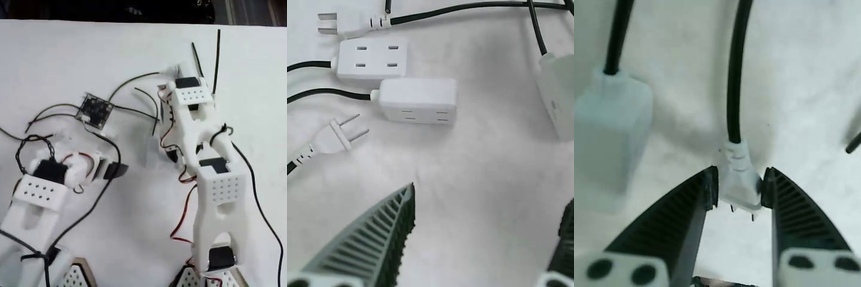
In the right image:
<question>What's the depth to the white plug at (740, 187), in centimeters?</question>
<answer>12.1 centimeters</answer>
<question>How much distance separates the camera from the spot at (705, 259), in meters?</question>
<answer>0.214 meters</answer>
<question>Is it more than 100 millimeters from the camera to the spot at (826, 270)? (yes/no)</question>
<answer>No</answer>
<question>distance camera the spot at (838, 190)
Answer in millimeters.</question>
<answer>137 millimeters</answer>
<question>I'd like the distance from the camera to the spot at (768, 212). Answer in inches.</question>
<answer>6.2 inches</answer>
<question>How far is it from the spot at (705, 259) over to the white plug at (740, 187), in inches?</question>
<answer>4.7 inches</answer>
